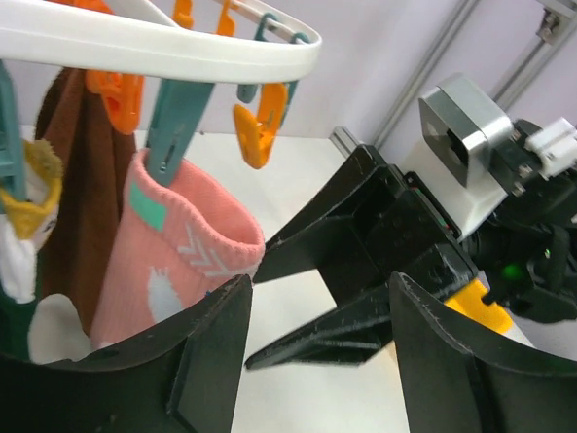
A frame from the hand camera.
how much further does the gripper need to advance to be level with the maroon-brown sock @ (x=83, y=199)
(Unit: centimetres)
13.4
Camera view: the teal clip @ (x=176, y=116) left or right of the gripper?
left
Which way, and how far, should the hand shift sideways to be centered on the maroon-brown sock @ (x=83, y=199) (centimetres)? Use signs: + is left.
19.1
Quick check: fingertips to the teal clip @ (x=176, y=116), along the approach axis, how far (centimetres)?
5.6
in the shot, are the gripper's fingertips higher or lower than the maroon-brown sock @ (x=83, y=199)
lower
